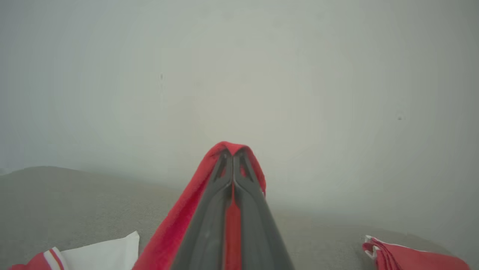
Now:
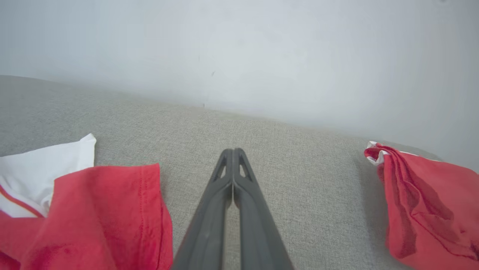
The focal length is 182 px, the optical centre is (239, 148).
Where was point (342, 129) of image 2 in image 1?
[343, 217]
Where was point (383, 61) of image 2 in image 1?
[363, 163]
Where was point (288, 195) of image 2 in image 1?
out of view
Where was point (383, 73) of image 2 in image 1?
[366, 172]
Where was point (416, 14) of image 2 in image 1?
[380, 132]
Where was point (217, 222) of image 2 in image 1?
on the gripper
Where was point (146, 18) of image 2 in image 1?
[181, 133]
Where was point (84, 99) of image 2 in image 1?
[125, 196]
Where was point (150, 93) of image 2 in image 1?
[173, 185]
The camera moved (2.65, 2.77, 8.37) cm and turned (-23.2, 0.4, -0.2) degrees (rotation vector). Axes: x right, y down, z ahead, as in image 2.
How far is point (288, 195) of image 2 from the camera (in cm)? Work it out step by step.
Match in image 1: out of view, so can't triangulate
Depth ≈ 21.3 cm
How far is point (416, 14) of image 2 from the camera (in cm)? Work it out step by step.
Match in image 1: (380, 132)
Lens distortion: too large to triangulate
Depth ≈ 28.4 cm
